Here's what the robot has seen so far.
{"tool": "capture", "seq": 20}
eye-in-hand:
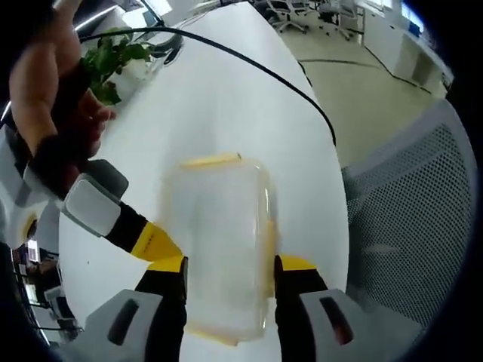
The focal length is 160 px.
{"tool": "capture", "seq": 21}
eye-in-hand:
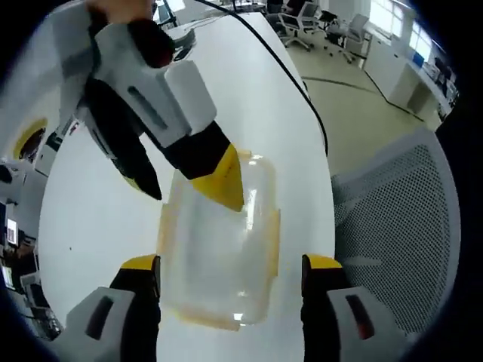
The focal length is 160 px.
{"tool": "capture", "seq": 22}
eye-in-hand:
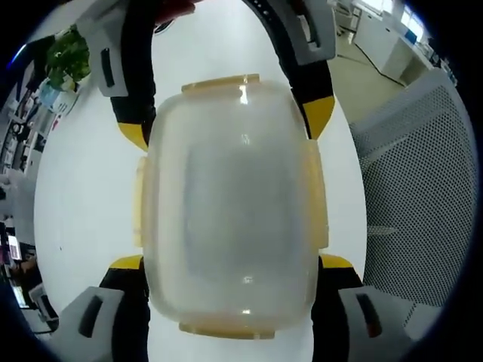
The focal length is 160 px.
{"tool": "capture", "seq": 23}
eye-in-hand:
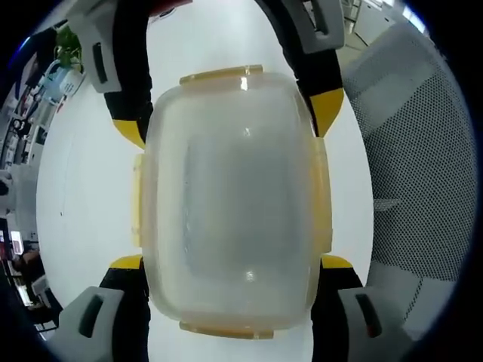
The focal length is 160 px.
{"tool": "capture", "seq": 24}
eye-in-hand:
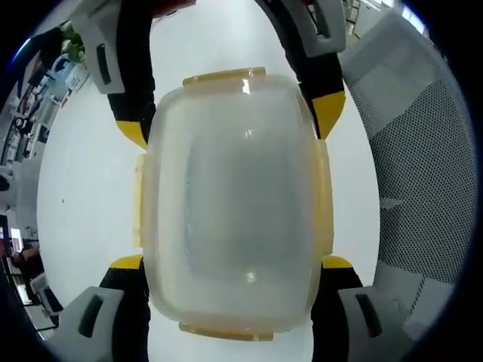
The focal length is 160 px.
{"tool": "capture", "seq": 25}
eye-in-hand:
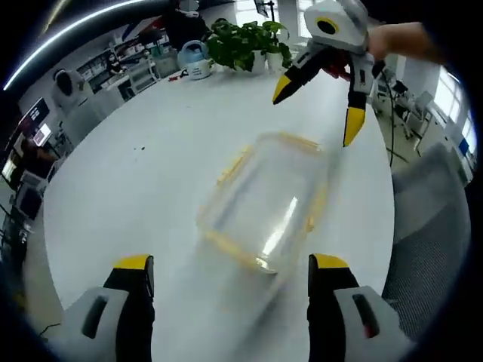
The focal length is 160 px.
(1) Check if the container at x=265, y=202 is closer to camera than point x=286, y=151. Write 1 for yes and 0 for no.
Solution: 1
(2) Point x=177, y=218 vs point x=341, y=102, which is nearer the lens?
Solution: It's point x=177, y=218.
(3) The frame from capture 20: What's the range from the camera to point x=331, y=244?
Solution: That's 0.157m.
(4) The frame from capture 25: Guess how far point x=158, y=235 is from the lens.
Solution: Roughly 0.221m.
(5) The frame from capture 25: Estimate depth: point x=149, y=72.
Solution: Close to 1.994m.
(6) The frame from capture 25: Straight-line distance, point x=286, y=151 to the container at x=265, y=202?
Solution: Best guess: 0.120m.
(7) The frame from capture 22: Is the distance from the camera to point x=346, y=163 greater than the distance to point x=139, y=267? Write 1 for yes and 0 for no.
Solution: 1
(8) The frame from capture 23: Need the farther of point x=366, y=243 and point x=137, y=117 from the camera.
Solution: Point x=366, y=243 is further.
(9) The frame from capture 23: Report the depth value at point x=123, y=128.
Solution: The camera is 0.083m from point x=123, y=128.
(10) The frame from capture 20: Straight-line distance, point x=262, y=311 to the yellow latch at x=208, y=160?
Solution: That's roughly 0.227m.
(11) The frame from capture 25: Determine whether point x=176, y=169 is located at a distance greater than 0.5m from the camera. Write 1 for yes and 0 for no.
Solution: 0
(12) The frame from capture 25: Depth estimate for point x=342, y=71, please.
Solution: Its depth is about 0.169m.
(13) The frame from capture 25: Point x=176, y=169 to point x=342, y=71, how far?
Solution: Looks like 0.355m.
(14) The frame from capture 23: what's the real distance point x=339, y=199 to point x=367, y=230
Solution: roughly 0.055m
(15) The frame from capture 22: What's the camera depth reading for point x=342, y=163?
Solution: Roughly 0.148m from the viewpoint.
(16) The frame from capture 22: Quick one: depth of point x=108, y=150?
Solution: The camera is 0.202m from point x=108, y=150.
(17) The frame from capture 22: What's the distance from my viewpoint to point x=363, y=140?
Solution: Roughly 0.149m from the viewpoint.
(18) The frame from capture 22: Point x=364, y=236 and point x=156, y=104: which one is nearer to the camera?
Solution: I'd say point x=364, y=236.
